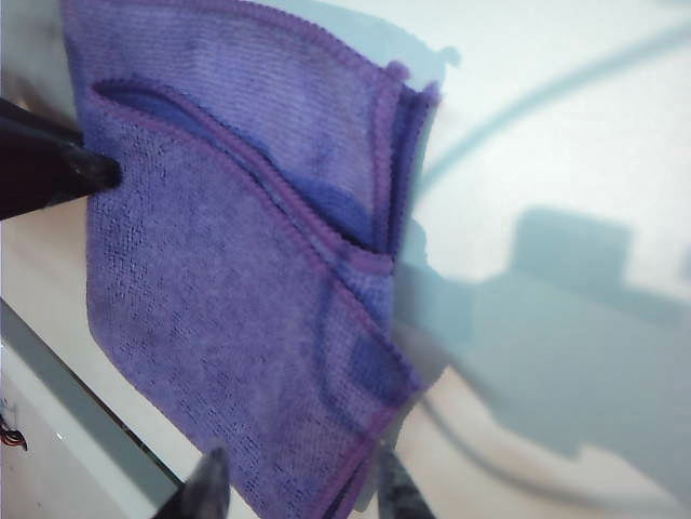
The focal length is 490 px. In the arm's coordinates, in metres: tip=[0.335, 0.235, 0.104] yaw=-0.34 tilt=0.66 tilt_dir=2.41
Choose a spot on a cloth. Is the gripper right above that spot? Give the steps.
Cloth: pixel (239, 281)
Going straight down, the gripper lands at: (407, 366)
Error right in the image ≈ -0.070 m
Error up in the image ≈ 0.005 m
Image right, in the arm's axes = (cos(yaw), sin(yaw)) = (cos(-0.34), sin(-0.34)) = (0.943, -0.333)
Image up, in the arm's axes = (-sin(yaw), cos(yaw)) = (0.333, 0.943)
Move = error right × image right + error up × image up = -0.070 × (0.943, -0.333) + 0.005 × (0.333, 0.943) = (-0.064, 0.028) m
New position = tip + move = (0.335, 0.235) + (-0.064, 0.028) = (0.271, 0.263) m
Distance to move = √((-0.064)² + 0.028²) = 0.070 m
Lined up (within 0.02 m)? 0.070 ≥ 0.02, so no
